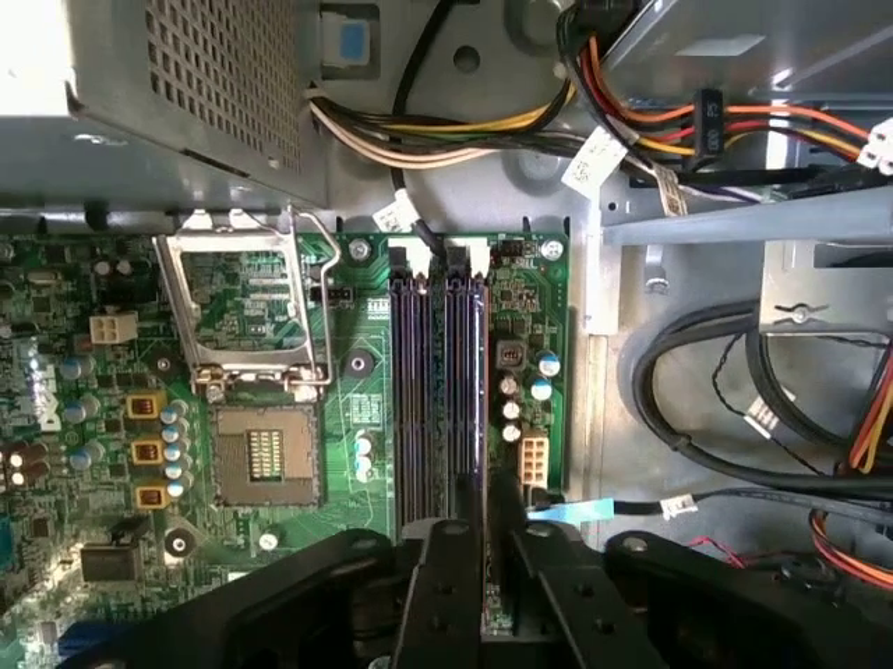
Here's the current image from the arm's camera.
The true width of the CPU socket at (260, 452) is 40 millimetres.
